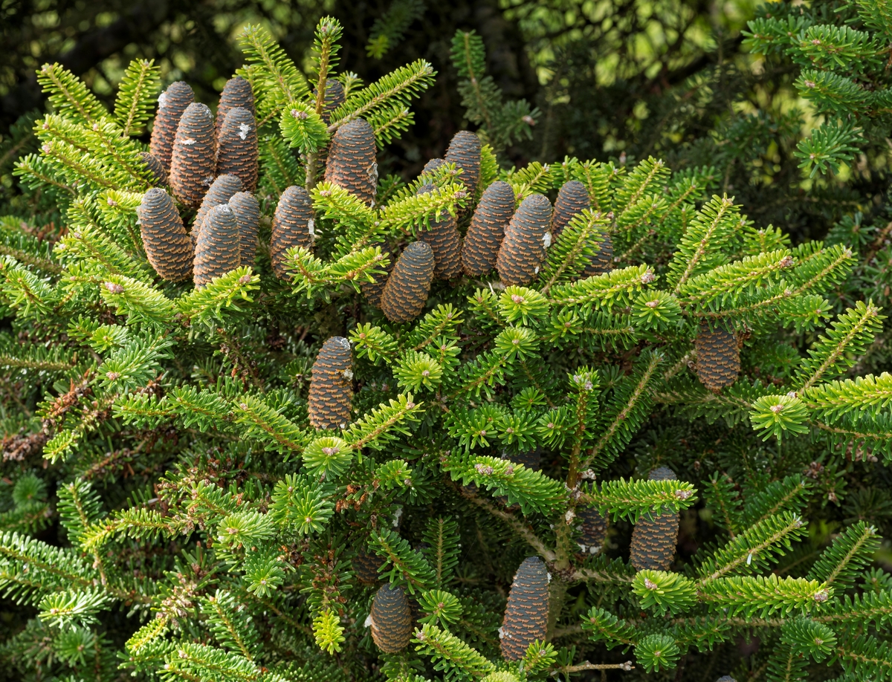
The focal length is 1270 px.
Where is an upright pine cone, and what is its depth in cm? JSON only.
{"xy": [525, 609], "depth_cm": 71.7}
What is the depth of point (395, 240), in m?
0.745
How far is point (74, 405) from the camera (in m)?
0.784
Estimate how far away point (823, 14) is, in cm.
91.8
